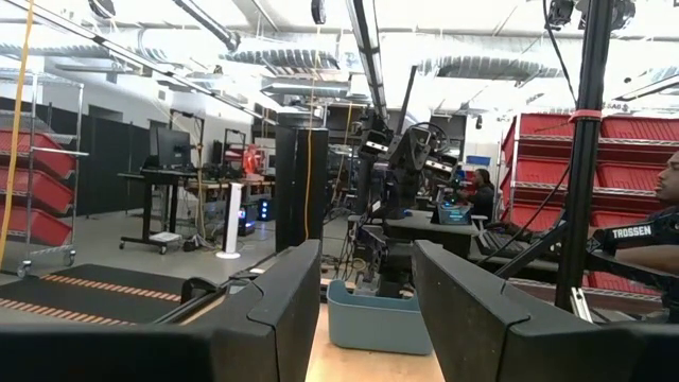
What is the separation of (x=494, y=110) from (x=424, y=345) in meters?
4.929

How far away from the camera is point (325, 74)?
17.900 ft

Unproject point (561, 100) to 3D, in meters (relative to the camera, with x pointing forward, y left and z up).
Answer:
(4.501, -2.895, 1.245)

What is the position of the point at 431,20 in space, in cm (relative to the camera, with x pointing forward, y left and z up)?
(393.1, -102.0, 199.9)

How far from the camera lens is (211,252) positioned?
4.778 meters

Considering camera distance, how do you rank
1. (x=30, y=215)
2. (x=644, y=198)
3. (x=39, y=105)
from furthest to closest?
1. (x=39, y=105)
2. (x=30, y=215)
3. (x=644, y=198)

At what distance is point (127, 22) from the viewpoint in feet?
14.115

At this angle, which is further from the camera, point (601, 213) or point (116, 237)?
point (116, 237)

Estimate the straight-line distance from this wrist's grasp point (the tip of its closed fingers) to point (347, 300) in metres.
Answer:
0.585

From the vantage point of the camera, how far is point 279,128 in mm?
5173

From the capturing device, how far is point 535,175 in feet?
9.719

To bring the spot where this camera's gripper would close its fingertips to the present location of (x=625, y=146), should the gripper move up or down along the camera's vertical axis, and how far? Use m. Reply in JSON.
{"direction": "up", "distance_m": 0.427}

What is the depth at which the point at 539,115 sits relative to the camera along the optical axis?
116.53 inches

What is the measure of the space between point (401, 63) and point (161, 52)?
3.134 metres

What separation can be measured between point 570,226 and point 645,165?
3.075 meters

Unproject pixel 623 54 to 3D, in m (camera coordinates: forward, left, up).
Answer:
(3.727, -3.075, 1.533)

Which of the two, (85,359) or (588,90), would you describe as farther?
(588,90)

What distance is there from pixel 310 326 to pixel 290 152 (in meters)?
5.191

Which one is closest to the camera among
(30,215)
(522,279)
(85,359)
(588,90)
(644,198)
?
(85,359)

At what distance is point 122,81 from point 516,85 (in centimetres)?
541.5

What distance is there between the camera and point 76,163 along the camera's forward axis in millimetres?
3527

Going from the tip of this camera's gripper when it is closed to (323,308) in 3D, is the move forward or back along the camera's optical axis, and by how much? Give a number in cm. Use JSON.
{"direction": "forward", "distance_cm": 62.6}

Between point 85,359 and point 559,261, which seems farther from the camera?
point 559,261

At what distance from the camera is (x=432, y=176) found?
66.9 centimetres

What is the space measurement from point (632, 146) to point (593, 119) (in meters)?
2.959

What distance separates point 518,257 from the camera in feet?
2.381

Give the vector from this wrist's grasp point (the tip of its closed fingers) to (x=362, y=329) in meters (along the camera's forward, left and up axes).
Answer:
(0.446, -0.022, -0.199)
